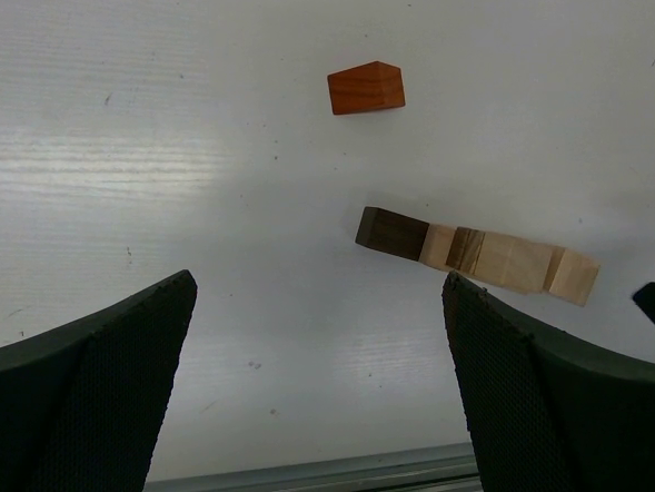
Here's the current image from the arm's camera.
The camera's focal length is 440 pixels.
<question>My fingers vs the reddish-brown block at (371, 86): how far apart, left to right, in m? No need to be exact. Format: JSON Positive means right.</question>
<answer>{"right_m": 0.03}</answer>
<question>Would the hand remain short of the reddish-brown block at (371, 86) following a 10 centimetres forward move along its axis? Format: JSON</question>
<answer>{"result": true}</answer>
